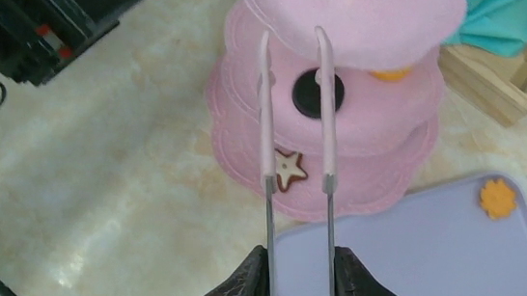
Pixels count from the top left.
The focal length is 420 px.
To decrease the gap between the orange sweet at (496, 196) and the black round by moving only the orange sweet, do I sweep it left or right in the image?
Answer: left
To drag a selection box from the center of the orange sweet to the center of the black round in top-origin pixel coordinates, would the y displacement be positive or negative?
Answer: negative
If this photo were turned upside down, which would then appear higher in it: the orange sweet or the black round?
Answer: the orange sweet
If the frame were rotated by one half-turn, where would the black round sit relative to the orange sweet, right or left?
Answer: right
